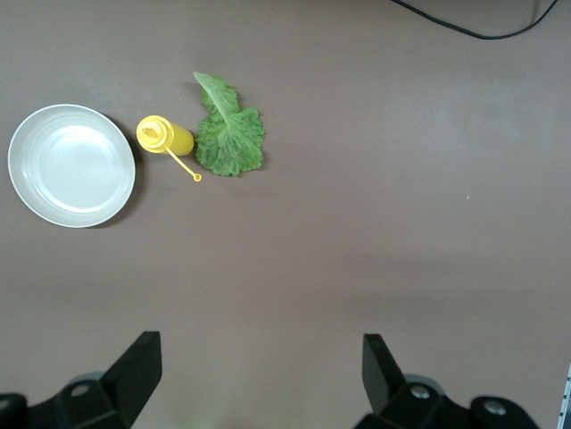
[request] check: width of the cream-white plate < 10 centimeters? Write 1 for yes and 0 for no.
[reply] 0
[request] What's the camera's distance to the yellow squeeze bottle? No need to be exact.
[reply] I'd say 43 centimeters.
